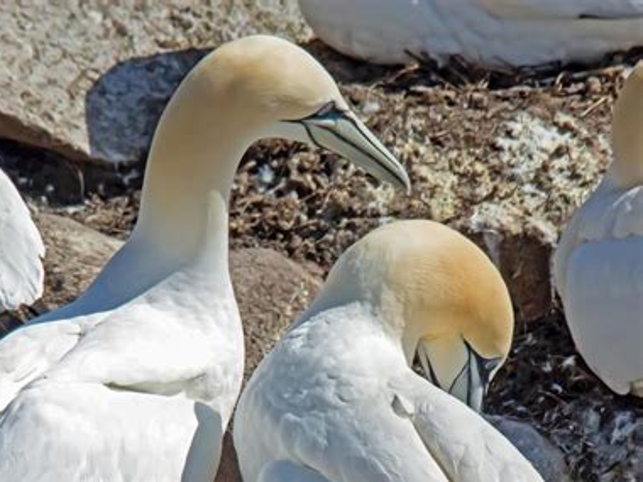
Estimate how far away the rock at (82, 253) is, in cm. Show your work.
Edges: (47, 211), (47, 309)
True span ≈ 31.5 cm
Span in pixels = 309 − 211 = 98 px
Focal length ≈ 5600 px
Depth = focal length × true span / span in pixels = 5600 × 31.5 / 98 = 1800.0 cm
